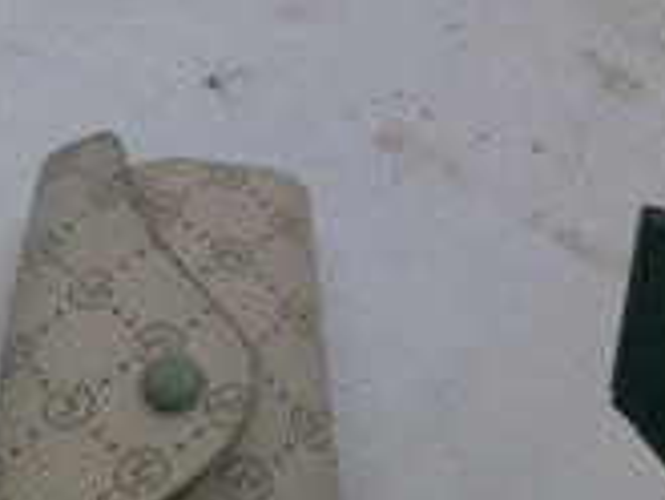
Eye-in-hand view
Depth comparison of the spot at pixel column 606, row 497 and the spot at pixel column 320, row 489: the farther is the spot at pixel column 606, row 497.
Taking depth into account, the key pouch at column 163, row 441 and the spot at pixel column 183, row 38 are 15.1 centimetres apart.
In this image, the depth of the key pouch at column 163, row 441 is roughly 13.6 centimetres.
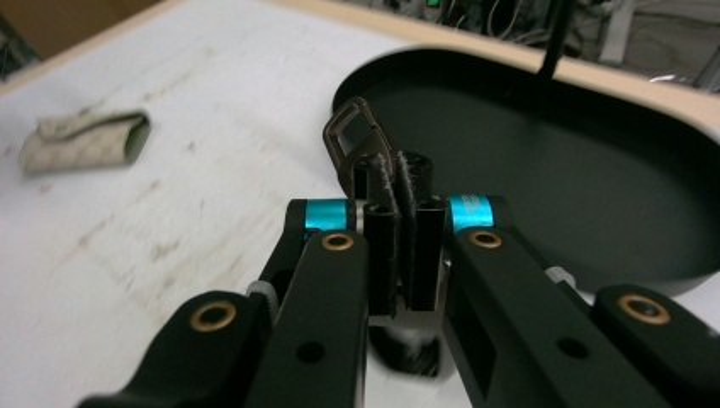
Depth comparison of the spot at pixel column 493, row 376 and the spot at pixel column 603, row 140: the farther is the spot at pixel column 603, row 140.
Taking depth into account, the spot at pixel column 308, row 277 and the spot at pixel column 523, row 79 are 31.5 centimetres apart.
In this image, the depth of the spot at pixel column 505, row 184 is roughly 27.7 centimetres.
